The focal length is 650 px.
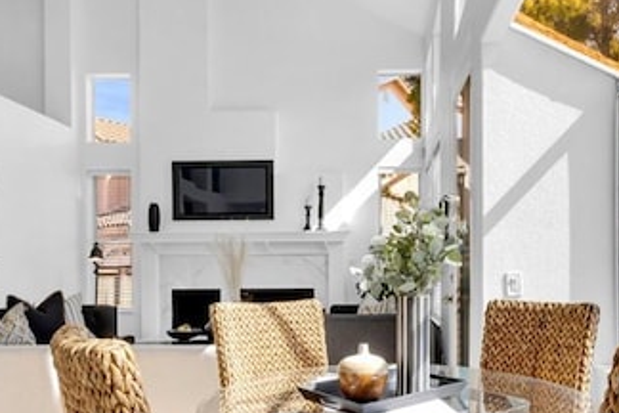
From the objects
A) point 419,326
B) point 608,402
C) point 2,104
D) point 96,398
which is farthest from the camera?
point 2,104

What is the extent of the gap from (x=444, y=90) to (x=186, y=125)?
355cm

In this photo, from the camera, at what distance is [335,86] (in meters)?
7.66

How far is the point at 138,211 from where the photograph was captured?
764 centimetres

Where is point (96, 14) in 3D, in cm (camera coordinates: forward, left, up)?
(801, 243, 219)

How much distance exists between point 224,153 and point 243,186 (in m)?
0.42

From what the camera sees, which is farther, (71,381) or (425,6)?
(425,6)

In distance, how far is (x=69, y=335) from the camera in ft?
4.31

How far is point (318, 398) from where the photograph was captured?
5.60ft

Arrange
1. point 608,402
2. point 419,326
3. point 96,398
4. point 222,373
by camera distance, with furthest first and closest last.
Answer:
1. point 222,373
2. point 419,326
3. point 96,398
4. point 608,402

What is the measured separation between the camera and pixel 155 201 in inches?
299

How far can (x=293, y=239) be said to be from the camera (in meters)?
7.28

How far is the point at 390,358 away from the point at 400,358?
2.17 m

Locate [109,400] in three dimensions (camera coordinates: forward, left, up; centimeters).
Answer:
(113, 34, -34)

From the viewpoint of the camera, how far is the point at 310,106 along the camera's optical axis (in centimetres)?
766

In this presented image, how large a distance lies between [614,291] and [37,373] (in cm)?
283

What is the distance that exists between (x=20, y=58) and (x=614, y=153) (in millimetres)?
6847

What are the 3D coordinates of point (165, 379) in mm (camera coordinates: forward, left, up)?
(3251, 710, -867)

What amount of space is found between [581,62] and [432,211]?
186 centimetres

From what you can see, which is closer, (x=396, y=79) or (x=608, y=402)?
(x=608, y=402)

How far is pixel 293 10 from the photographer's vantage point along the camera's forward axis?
25.7ft

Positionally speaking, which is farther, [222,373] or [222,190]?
[222,190]

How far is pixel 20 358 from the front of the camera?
3.23 metres
